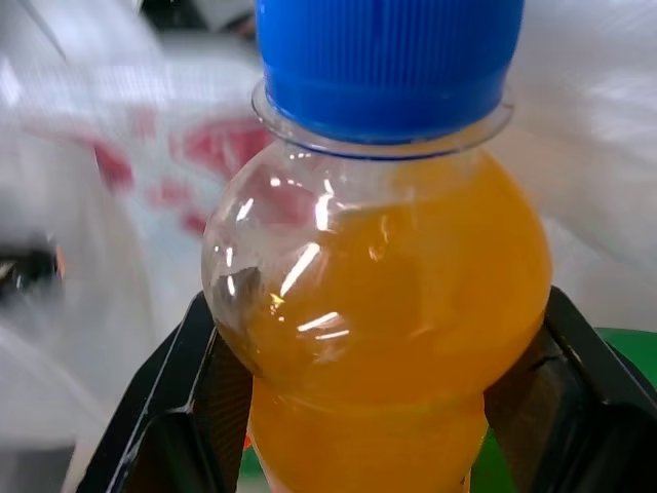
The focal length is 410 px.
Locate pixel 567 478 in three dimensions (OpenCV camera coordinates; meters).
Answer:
(0.039, 0.037, 0.063)

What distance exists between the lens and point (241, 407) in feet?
0.237

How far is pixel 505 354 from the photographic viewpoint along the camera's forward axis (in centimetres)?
6.6

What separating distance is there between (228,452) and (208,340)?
0.064ft

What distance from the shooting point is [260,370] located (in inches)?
2.65

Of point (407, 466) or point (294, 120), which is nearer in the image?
point (294, 120)

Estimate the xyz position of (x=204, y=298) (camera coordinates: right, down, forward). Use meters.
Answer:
(-0.022, 0.010, 0.075)

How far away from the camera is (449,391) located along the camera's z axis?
65 mm

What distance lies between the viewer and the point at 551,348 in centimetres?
6.8

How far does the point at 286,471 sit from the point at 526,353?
0.055 meters

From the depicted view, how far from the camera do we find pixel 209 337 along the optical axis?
6.8 centimetres

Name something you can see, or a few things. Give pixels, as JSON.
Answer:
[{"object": "bottle", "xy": [380, 268]}]

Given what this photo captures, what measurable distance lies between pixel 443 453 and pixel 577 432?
29 mm

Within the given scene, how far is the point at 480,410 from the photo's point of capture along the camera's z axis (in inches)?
3.09

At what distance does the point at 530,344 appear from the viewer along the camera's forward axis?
7.0cm
